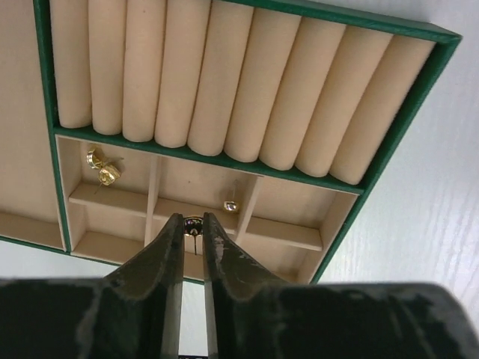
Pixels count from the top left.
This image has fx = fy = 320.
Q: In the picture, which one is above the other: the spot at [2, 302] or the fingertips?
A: The fingertips
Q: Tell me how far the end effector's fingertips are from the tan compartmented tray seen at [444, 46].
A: Roughly 11.5 cm
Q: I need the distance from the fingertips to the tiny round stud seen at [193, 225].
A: Roughly 0.3 cm
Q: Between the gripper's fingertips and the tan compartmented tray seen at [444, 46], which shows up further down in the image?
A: The gripper's fingertips
